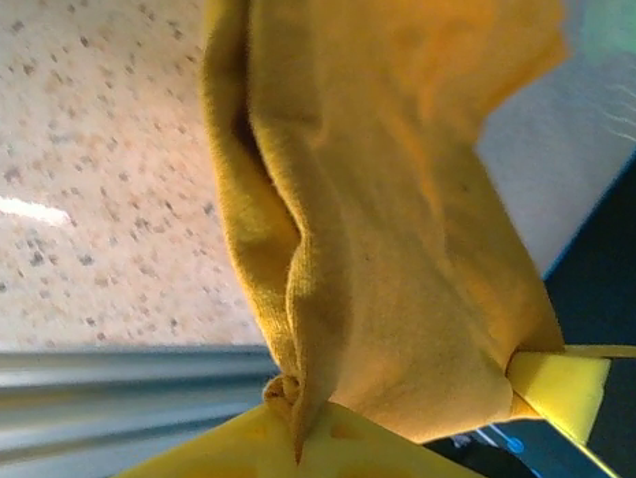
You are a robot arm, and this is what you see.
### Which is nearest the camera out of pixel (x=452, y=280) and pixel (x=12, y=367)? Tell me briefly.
Pixel (x=12, y=367), I think.

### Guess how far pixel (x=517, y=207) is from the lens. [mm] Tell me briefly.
Maybe 459 millimeters.

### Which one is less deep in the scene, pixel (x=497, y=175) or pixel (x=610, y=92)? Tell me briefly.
Should be pixel (x=497, y=175).

